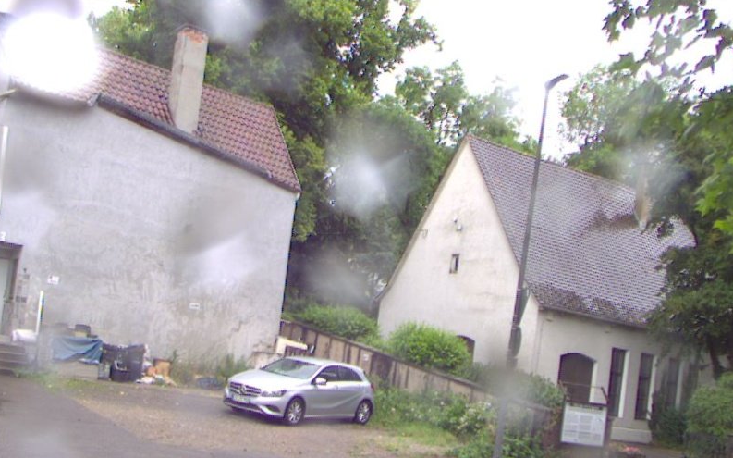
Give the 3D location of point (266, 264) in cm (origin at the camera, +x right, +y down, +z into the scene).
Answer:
(-314, 106, 2841)

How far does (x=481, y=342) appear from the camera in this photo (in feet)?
108

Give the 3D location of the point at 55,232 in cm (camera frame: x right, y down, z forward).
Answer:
(-859, 6, 2474)

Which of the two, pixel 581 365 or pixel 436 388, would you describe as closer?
pixel 436 388

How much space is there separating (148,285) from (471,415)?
10.8 metres

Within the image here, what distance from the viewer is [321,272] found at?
2051 inches

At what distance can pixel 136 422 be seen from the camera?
53.3ft

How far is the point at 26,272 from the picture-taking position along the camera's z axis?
79.6 feet

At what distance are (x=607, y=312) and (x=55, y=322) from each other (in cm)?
1884

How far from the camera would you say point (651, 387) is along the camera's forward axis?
111 ft

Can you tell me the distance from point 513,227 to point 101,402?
18.5 m

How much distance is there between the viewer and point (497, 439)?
19743 mm

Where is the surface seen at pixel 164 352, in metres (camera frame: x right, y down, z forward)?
(-5.98, 3.47, 26.35)

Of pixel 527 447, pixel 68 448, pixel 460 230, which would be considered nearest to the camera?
pixel 68 448

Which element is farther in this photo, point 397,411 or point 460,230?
point 460,230

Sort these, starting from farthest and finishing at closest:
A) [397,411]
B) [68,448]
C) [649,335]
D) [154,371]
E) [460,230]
[460,230], [649,335], [154,371], [397,411], [68,448]

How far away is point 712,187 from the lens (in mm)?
6459

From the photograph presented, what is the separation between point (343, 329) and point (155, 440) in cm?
1493

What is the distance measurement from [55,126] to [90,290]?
443 centimetres

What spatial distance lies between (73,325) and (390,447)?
10.9 meters

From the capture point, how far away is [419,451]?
18.6 m

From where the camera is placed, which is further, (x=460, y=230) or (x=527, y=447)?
(x=460, y=230)

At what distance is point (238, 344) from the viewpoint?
27753 mm
